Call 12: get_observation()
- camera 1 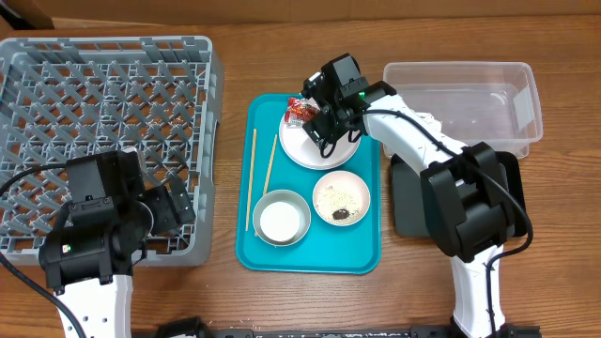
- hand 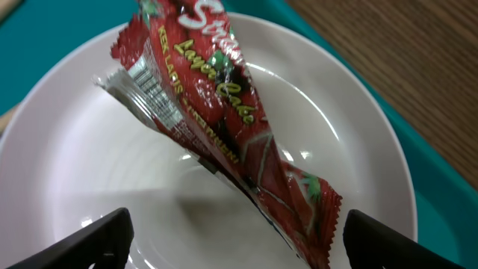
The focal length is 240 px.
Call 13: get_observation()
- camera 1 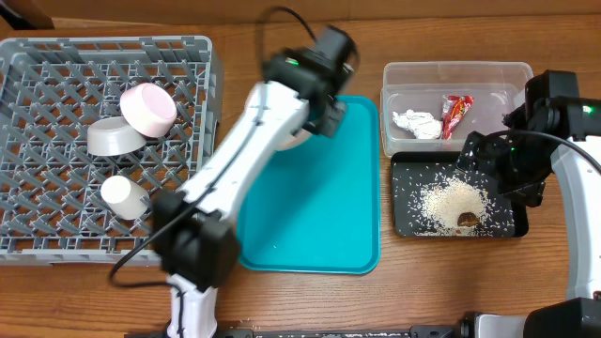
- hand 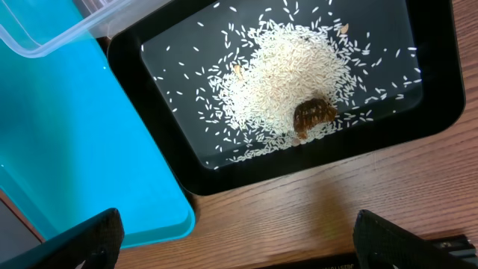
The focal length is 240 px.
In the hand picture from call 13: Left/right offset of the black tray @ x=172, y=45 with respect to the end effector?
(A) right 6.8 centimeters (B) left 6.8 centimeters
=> B
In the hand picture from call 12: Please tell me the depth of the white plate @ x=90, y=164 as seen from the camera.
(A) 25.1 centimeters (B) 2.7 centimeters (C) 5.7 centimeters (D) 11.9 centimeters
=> D
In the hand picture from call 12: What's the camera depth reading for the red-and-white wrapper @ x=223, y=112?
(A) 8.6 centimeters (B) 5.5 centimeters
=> A
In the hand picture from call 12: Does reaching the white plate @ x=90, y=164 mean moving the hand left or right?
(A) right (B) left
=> B
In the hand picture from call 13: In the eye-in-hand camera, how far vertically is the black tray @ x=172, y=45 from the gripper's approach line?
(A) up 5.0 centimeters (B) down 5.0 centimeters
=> A
